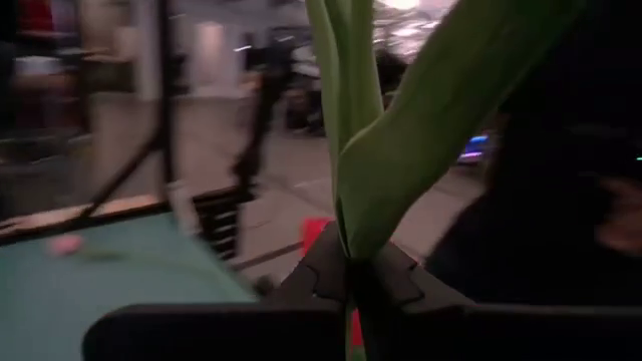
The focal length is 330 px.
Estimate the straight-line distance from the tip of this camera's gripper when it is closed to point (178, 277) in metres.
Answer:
0.646

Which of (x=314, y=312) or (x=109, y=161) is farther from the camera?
(x=109, y=161)

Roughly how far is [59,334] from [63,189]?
10.440 ft

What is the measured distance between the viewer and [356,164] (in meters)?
0.076

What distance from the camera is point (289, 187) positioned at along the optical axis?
3668 millimetres

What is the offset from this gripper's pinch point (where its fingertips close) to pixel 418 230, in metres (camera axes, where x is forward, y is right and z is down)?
(2.769, 0.838, 0.393)

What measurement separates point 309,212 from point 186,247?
2.349 meters

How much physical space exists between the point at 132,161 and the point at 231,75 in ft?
17.840

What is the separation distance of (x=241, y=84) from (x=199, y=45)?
3.145 feet

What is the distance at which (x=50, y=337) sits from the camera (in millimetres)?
485

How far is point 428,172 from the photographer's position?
2.78 inches

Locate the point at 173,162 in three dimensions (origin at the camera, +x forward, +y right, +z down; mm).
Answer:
(836, -388, -53)

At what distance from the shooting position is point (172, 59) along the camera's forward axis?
2.427ft

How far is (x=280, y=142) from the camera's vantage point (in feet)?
17.619

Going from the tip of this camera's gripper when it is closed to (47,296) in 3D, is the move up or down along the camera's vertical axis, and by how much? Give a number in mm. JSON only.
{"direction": "down", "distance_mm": 177}

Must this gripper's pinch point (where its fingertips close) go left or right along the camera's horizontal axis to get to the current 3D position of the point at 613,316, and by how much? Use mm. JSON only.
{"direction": "right", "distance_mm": 22}

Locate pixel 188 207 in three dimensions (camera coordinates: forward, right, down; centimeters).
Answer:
(86.0, -35.8, 6.2)

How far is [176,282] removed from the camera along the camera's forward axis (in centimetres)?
63.7

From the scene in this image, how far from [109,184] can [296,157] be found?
13.108 feet

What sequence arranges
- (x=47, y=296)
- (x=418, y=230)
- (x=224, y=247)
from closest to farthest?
(x=47, y=296)
(x=224, y=247)
(x=418, y=230)

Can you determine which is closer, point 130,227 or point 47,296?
point 47,296

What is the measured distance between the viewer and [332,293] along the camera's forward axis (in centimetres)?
6.1

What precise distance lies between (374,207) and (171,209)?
910 mm

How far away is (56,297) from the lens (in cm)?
55.9

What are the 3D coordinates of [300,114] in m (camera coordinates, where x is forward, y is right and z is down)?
(5.861, -0.409, -1.240)

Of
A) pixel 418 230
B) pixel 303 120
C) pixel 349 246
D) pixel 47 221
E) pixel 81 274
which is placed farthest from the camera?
pixel 303 120

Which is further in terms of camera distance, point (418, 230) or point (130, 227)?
point (418, 230)
